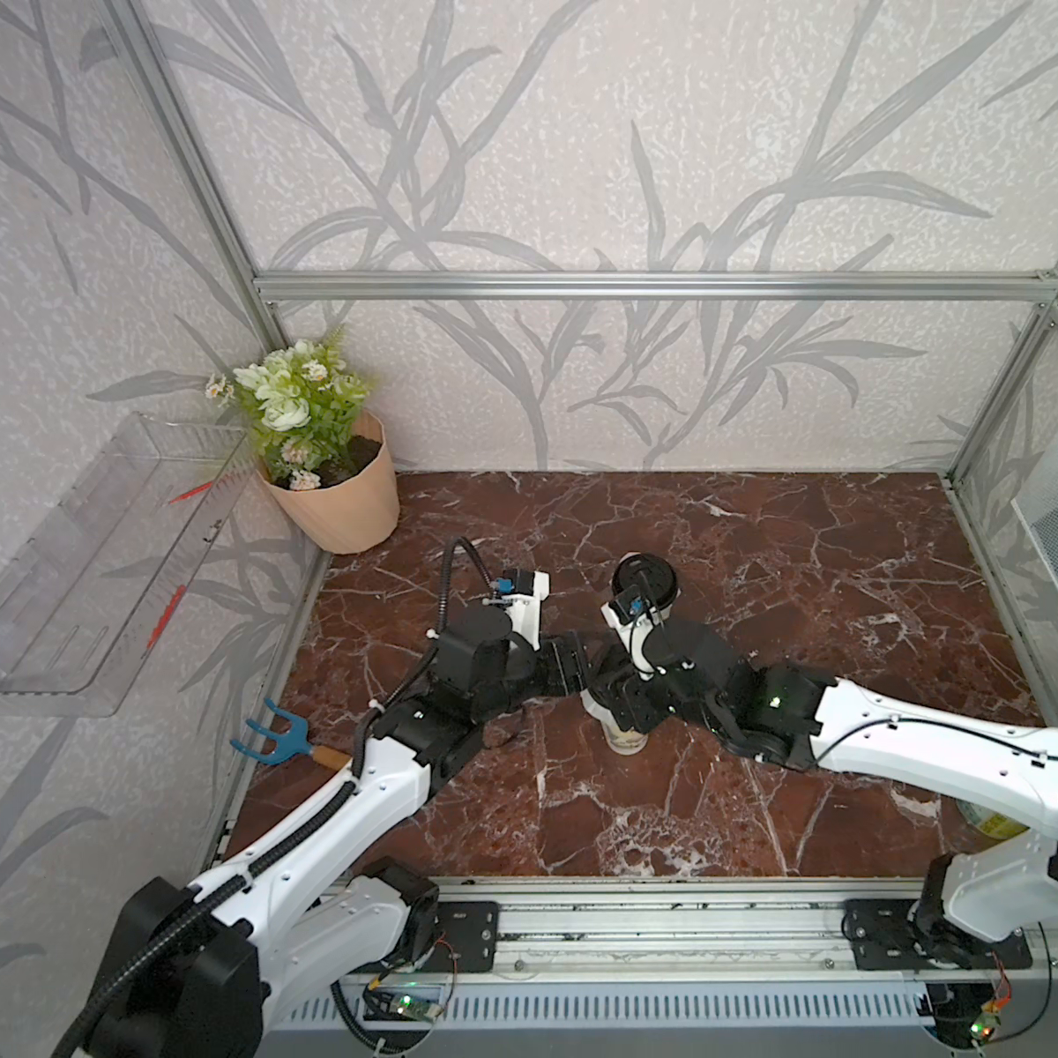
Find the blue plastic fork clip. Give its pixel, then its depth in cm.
(293, 743), 90.2 cm
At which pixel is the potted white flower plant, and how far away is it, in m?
(326, 457), 1.042 m
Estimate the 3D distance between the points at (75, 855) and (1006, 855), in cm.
91.2
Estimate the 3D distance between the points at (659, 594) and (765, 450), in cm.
50.5
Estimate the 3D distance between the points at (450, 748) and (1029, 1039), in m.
0.69
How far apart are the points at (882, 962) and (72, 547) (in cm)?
99.1
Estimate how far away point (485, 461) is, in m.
1.26
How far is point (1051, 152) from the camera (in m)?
0.84
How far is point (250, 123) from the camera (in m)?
0.81
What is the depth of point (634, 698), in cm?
67.4
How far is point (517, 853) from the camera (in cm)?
81.2
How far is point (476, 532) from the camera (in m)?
1.14
